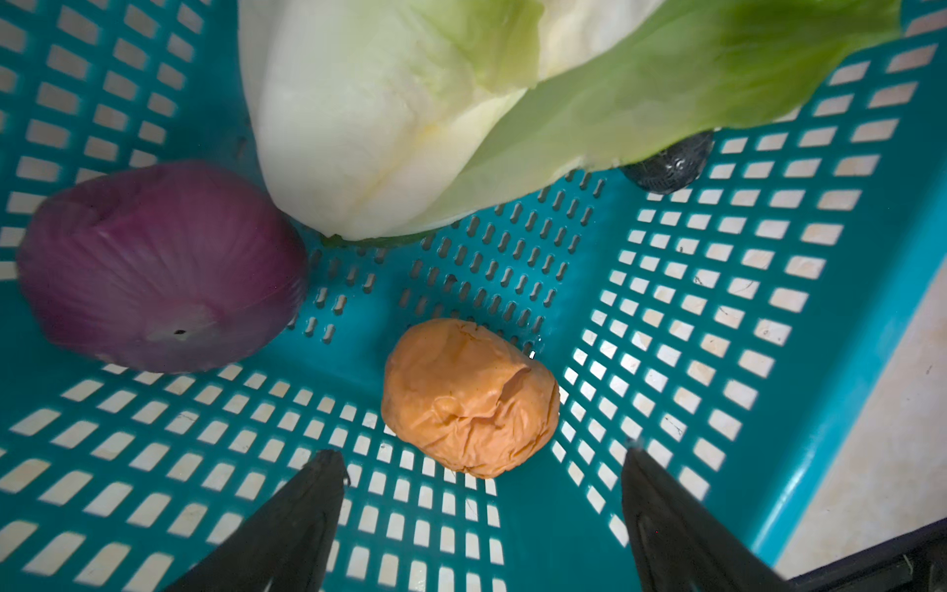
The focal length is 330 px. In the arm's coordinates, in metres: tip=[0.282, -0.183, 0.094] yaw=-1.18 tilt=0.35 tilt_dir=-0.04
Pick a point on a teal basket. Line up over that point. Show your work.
Teal basket: pixel (711, 309)
Where the gripper would land: (462, 410)
Error right in the picture ≈ 0.098 m
Error up in the picture ≈ 0.035 m
Picture right, in the arm's axes = (cos(yaw), sin(yaw)) = (cos(-1.18), sin(-1.18)) = (0.381, -0.925)
Picture up, in the arm's axes = (-sin(yaw), cos(yaw)) = (0.925, 0.381)
Move = error right * picture right + error up * picture up = 0.098 * (0.381, -0.925) + 0.035 * (0.925, 0.381) = (0.070, -0.077) m
New position = tip + move = (0.282, -0.183) + (0.070, -0.077) = (0.352, -0.260) m
Distance to move = sqrt(0.070^2 + (-0.077)^2) = 0.104 m
Lined up before the move (within 0.02 m)? 0.104 >= 0.02, so no
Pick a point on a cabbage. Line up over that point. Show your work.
Cabbage: pixel (590, 124)
Where the gripper would land: (462, 410)
Error right in the picture ≈ 0.032 m
Error up in the picture ≈ 0.091 m
Picture right, in the arm's axes = (cos(yaw), sin(yaw)) = (cos(-1.18), sin(-1.18)) = (0.381, -0.925)
Picture up, in the arm's axes = (-sin(yaw), cos(yaw)) = (0.925, 0.381)
Move = error right * picture right + error up * picture up = 0.032 * (0.381, -0.925) + 0.091 * (0.925, 0.381) = (0.096, 0.005) m
New position = tip + move = (0.282, -0.183) + (0.096, 0.005) = (0.378, -0.178) m
Distance to move = sqrt(0.096^2 + 0.005^2) = 0.096 m
Lined up before the move (within 0.02 m)? 0.096 >= 0.02, so no
